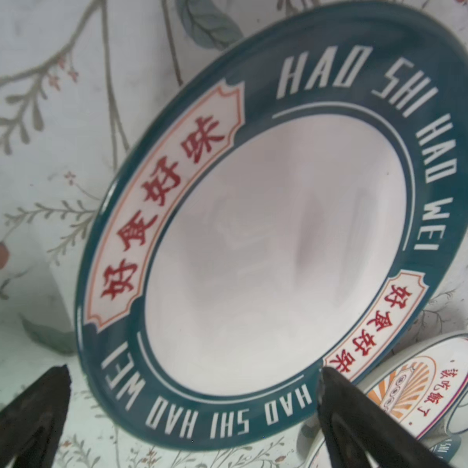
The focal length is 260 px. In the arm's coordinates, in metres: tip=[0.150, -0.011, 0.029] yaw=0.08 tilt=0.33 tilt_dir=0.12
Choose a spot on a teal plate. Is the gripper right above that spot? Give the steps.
Teal plate: pixel (265, 243)
Going straight down, the gripper lands at: (181, 336)
Gap right in the picture ≈ 0.037 m
Gap up in the picture ≈ 0.036 m
Picture right, in the arm's axes = (cos(yaw), sin(yaw)) = (cos(0.08), sin(0.08)) = (0.997, 0.080)
Picture up, in the arm's axes = (-sin(yaw), cos(yaw)) = (-0.080, 0.997)
Move = gap right × picture right + gap up × picture up = 0.037 × (0.997, 0.080) + 0.036 × (-0.080, 0.997) = (0.034, 0.039) m
New position = tip + move = (0.150, -0.011) + (0.034, 0.039) = (0.184, 0.028) m
Distance to move = √(0.034² + 0.039²) = 0.052 m
Lined up (within 0.02 m)? 0.052 ≥ 0.02, so no
